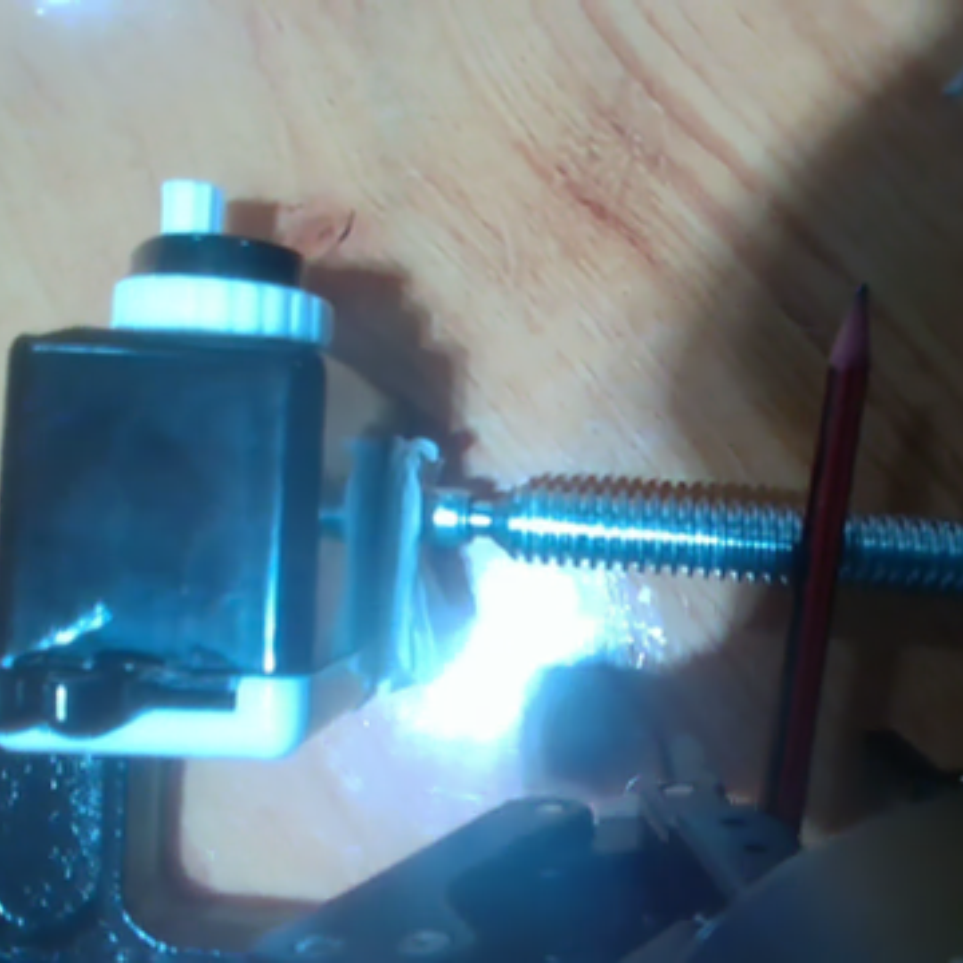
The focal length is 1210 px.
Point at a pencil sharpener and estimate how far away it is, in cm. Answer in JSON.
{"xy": [207, 592], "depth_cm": 16.2}
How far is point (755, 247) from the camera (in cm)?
24.4
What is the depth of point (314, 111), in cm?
25.1
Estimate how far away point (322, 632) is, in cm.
17.0
